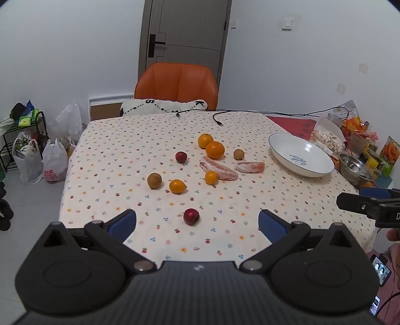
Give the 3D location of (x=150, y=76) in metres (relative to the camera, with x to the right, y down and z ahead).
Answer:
(-0.280, -0.528, 0.968)

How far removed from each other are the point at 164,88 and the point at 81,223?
961 millimetres

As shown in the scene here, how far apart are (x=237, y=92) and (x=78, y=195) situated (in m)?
1.713

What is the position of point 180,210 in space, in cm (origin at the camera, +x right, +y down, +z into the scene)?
(-3.1, 7.1, 29.8)

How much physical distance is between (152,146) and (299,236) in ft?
1.391

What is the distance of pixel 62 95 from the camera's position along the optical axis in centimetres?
132.7

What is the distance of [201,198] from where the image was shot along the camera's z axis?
328mm

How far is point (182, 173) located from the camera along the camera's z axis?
1.242 ft

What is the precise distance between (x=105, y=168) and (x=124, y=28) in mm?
1616

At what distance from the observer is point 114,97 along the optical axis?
1.587 m

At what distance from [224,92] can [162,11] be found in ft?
3.605

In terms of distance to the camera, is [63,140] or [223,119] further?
[63,140]

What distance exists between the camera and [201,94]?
101.7 cm

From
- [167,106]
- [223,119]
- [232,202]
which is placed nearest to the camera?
[232,202]

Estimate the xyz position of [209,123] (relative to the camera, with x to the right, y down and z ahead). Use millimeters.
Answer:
(37, -151, 627)

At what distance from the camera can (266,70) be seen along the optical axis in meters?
1.282

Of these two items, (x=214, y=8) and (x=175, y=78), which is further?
(x=214, y=8)

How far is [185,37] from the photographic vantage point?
151.5cm

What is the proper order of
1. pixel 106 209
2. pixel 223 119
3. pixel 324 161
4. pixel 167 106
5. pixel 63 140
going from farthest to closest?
1. pixel 63 140
2. pixel 167 106
3. pixel 223 119
4. pixel 324 161
5. pixel 106 209

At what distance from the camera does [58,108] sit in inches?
54.02

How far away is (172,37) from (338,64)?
1.446m

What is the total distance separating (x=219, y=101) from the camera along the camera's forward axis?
79.47 inches

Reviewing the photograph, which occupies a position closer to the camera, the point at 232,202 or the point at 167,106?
the point at 232,202
